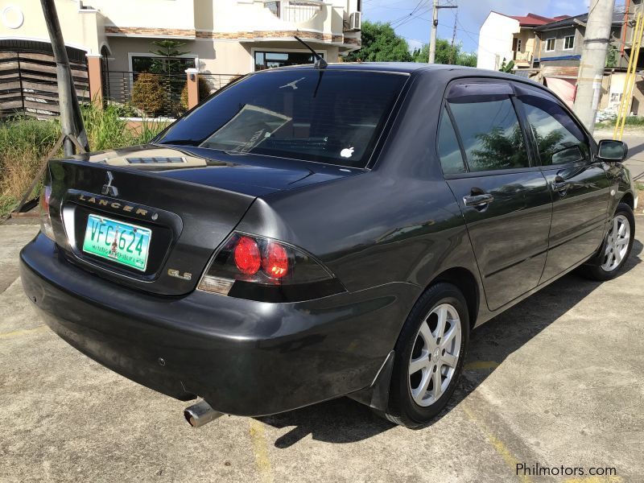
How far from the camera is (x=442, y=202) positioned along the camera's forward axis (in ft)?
8.70

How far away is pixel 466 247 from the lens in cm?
279

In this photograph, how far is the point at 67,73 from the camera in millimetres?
6848

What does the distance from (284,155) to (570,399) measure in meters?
2.02

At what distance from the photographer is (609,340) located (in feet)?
12.7

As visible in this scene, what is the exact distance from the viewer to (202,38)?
20812mm

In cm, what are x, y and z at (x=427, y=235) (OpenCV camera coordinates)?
(46, -3, 252)

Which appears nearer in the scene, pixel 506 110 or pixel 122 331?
pixel 122 331

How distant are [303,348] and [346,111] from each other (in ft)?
4.16

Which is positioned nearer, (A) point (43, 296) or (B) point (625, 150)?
(A) point (43, 296)

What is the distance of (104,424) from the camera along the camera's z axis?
2.76m

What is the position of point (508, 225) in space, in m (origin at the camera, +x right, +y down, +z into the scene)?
(1.01, -0.09, 3.12)

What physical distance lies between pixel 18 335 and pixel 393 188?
275cm

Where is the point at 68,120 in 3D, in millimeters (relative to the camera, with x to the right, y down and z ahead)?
(-3139, -1497, 7121)

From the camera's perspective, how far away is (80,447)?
8.49 feet

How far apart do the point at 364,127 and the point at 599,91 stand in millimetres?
7399

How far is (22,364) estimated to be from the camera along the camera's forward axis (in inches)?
132

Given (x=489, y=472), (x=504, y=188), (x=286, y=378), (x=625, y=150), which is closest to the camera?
(x=286, y=378)

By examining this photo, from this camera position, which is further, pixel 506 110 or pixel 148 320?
pixel 506 110

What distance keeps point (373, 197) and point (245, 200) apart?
56cm

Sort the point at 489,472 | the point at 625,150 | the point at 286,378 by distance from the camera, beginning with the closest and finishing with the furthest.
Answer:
the point at 286,378, the point at 489,472, the point at 625,150

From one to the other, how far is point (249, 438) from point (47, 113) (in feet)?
53.3

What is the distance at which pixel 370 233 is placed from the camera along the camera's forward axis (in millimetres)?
2260
